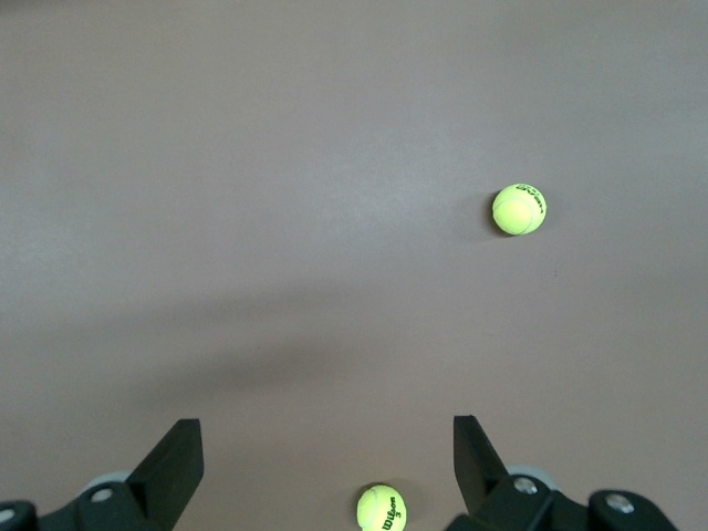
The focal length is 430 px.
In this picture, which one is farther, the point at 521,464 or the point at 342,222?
the point at 521,464

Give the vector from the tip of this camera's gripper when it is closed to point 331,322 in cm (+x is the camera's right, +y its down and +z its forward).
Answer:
(-2.4, 1.7, 43.1)

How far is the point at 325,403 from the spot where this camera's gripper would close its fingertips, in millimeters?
460

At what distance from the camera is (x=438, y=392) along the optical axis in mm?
612

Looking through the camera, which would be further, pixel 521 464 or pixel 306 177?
pixel 521 464

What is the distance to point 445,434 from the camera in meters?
0.617

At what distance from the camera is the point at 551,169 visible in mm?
595

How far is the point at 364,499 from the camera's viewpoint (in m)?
0.586

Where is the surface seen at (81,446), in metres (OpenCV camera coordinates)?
(-0.381, 0.248, 0.587)

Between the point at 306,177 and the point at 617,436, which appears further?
the point at 617,436

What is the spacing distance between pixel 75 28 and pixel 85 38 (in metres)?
0.016

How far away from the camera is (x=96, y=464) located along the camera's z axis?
590 millimetres

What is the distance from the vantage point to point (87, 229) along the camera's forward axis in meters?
0.565

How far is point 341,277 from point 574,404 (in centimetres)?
39.1

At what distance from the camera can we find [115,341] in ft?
1.898

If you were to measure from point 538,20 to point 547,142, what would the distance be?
16.4cm

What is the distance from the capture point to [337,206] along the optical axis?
58.3cm

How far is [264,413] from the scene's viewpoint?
1.965ft

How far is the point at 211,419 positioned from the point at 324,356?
0.181 m

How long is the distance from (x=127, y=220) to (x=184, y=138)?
0.132 meters

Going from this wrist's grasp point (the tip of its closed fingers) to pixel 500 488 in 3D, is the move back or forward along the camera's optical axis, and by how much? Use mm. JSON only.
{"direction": "back", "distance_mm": 58}

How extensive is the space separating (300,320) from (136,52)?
0.411 meters

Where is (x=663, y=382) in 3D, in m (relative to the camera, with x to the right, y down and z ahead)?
(0.455, 0.171, 0.629)

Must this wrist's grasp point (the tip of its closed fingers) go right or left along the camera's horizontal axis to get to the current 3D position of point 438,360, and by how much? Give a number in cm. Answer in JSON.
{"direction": "right", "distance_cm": 12.7}

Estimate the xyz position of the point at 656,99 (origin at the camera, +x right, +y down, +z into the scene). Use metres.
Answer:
(0.421, -0.236, 0.595)
